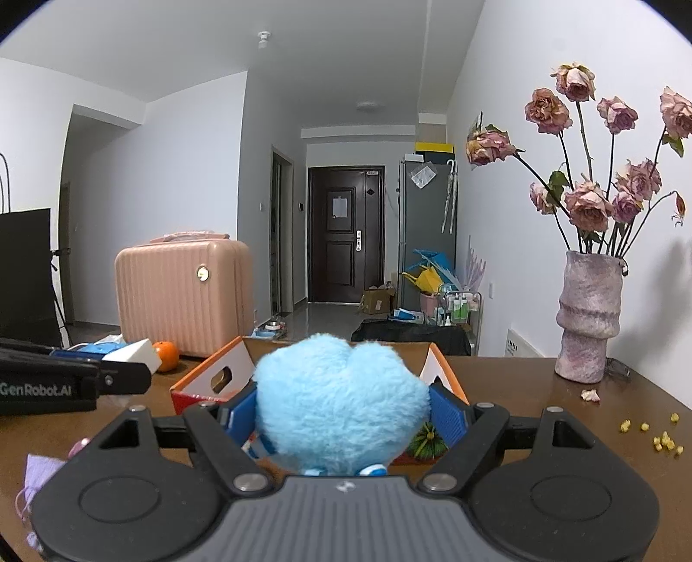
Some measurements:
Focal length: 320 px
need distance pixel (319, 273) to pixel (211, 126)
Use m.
2.85 m
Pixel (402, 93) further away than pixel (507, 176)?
Yep
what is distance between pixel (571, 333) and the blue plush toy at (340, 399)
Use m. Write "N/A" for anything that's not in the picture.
0.56 m
